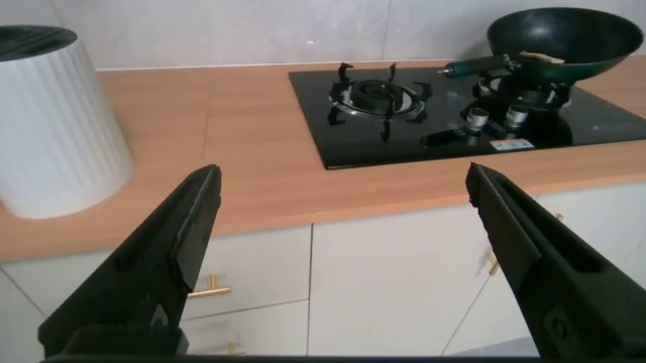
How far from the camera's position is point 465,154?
24.27 inches

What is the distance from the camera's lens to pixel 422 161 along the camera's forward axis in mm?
599

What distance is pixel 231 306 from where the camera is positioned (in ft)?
1.98

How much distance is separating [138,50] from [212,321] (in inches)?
26.76

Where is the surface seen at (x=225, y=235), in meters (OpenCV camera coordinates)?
(-0.136, 0.078, 0.472)

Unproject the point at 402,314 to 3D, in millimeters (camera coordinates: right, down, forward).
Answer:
(204, 335, 832)

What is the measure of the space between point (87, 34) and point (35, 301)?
2.064ft

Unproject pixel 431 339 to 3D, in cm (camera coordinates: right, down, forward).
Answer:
(33.8, 48.5, 101.1)

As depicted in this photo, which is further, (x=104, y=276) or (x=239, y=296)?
(x=239, y=296)

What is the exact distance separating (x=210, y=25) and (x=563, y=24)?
0.85 m

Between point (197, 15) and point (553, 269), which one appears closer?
point (553, 269)

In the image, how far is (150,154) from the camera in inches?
22.09

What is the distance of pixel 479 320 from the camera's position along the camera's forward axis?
37.90 inches

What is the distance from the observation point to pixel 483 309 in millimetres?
912

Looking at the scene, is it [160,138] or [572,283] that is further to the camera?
[160,138]

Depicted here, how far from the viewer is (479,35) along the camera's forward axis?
1.01 metres

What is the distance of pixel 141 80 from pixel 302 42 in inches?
16.57

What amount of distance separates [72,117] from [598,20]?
39.43 inches

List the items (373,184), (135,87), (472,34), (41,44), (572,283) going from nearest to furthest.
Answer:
(572,283), (41,44), (373,184), (135,87), (472,34)

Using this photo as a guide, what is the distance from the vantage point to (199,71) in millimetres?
864

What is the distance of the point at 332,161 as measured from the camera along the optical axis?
0.58m

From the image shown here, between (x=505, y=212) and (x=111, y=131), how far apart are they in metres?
0.52

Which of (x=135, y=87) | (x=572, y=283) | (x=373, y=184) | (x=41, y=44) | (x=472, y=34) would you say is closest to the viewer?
(x=572, y=283)
